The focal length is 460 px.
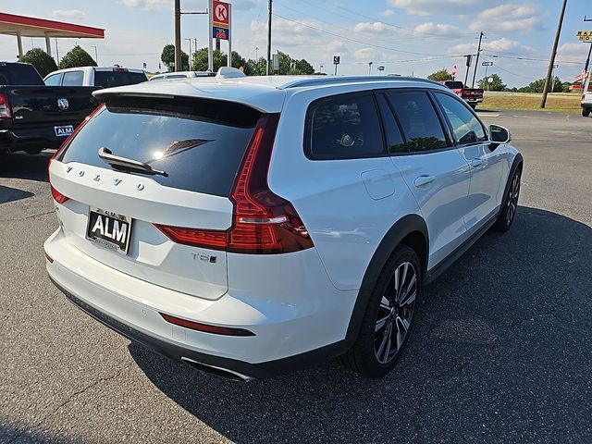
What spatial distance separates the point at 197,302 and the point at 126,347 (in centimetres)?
129

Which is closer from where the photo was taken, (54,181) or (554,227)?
(54,181)

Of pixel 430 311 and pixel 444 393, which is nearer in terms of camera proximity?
pixel 444 393

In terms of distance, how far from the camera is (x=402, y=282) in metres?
2.82

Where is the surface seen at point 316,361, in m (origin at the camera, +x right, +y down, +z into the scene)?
(0.10, 0.67, 2.21)

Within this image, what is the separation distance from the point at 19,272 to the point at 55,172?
192cm

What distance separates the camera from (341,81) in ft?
8.93

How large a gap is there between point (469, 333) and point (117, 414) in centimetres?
232

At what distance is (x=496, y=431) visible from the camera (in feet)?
7.66

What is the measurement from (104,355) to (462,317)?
2.52m

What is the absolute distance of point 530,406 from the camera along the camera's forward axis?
2.51 meters

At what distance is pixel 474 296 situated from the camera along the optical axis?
3789mm

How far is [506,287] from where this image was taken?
3.97m

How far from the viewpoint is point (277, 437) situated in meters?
2.29

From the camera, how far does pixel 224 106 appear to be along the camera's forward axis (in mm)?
2174

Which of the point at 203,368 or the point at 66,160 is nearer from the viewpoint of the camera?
the point at 203,368

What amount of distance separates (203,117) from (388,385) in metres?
1.83

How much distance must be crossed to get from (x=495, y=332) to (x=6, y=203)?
6.22 meters

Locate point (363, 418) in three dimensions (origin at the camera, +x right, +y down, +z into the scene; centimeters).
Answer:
(35, 103, 243)

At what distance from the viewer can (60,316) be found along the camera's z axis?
3.37 m

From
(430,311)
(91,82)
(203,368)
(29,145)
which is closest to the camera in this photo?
(203,368)

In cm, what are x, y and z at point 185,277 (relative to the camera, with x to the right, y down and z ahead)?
(-49, 25, 206)

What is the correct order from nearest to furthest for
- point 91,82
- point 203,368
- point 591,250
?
point 203,368 → point 591,250 → point 91,82
